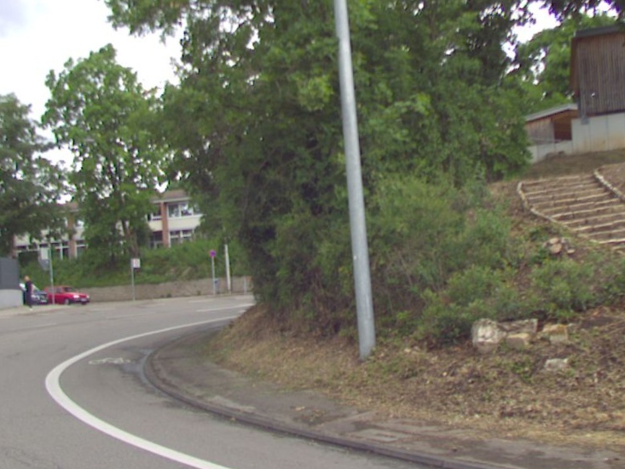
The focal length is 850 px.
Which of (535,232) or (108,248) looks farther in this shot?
(108,248)

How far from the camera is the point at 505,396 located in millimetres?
10641

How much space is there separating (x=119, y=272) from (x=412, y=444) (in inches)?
2338

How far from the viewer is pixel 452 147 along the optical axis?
786 inches

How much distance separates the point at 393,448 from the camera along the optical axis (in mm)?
9528

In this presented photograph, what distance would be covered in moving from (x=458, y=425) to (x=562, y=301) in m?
2.44

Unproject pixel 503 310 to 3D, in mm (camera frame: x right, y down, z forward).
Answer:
(2661, 1049, 12068)

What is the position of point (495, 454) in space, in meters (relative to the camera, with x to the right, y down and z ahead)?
(1.95, 2.28, 9.07)

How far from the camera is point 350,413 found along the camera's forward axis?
11.6m

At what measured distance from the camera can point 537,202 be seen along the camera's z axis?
1737 centimetres

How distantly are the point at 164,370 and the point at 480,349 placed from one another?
9.27m

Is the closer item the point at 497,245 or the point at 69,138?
the point at 497,245

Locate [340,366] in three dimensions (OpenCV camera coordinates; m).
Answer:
(0.44, 2.08, 13.73)

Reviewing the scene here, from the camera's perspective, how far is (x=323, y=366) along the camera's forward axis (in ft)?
46.7

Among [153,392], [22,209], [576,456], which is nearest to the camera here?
[576,456]

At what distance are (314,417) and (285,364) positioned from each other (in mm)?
3786

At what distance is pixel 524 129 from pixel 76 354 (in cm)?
1359

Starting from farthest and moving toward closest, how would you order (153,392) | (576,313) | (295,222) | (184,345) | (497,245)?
(184,345)
(295,222)
(153,392)
(497,245)
(576,313)

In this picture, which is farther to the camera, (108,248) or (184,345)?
(108,248)

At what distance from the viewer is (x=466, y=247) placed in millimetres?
13106

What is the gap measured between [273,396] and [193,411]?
4.22 ft

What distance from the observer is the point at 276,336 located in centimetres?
1804

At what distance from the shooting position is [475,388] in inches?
432
